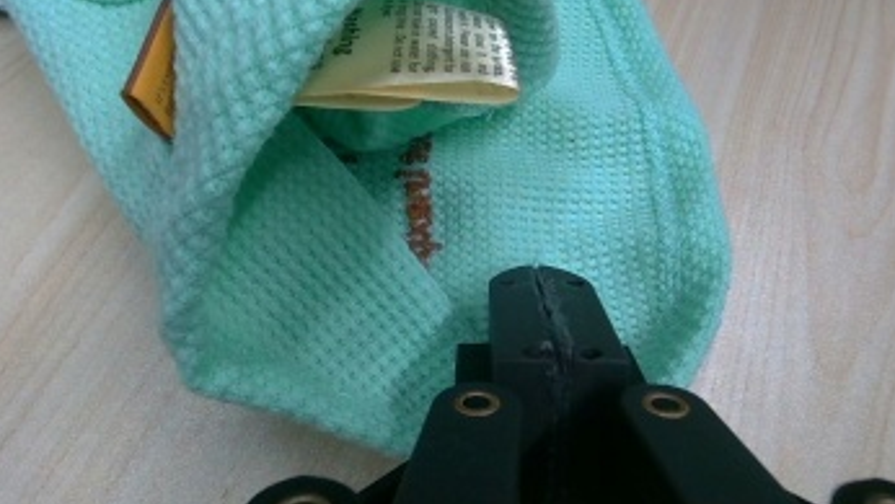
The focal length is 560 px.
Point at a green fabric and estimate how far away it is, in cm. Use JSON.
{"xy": [316, 324], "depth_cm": 8.7}
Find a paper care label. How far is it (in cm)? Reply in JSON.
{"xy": [415, 52], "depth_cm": 7.1}
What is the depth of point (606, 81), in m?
0.12
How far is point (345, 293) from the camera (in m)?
0.09
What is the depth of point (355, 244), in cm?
9.1
